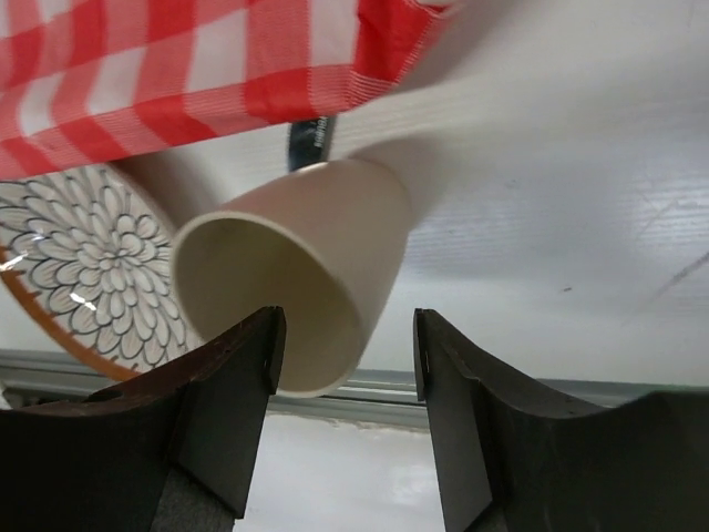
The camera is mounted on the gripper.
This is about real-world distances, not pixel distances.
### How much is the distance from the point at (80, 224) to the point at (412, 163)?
Close to 0.261 meters.

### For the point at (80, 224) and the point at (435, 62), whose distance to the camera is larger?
I'd go with the point at (80, 224).

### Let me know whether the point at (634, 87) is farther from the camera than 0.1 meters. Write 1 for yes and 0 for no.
1

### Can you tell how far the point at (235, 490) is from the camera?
I'd estimate 0.105 meters.

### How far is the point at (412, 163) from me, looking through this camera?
About 0.216 meters from the camera.

